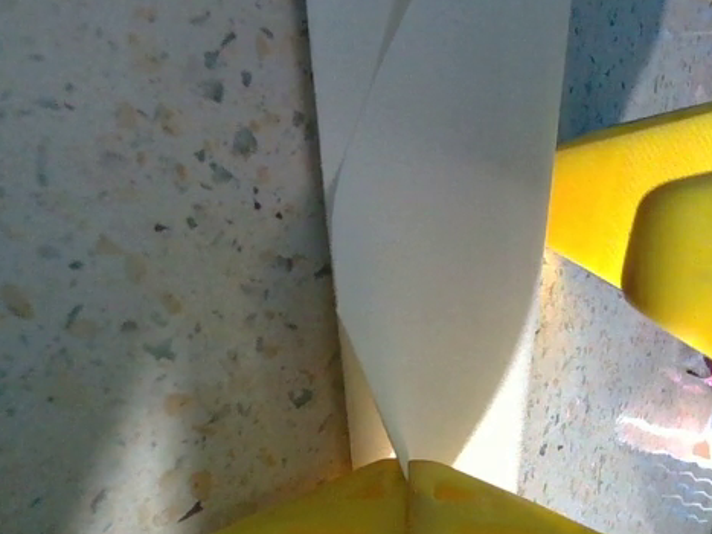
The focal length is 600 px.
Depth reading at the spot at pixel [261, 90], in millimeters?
73
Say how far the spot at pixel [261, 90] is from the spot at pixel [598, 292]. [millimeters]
132
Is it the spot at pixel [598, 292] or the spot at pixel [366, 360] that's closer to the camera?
spot at pixel [366, 360]
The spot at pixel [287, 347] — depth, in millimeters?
81
